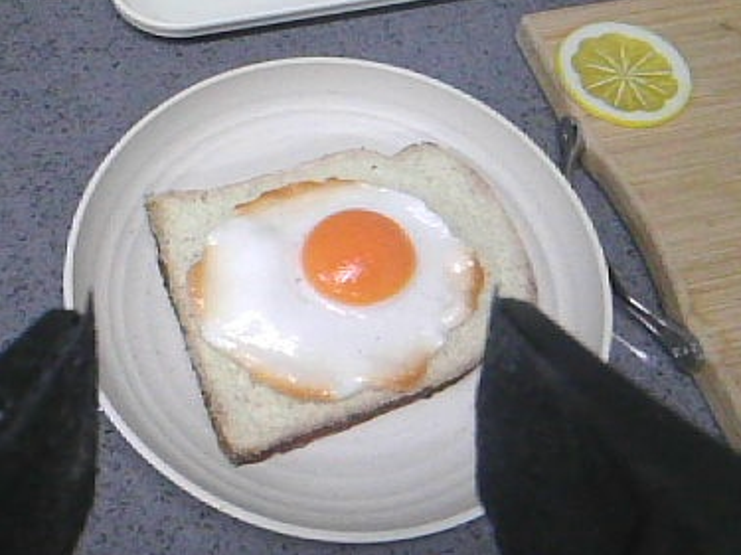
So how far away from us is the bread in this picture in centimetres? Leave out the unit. 32.4
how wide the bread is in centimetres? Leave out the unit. 13.3
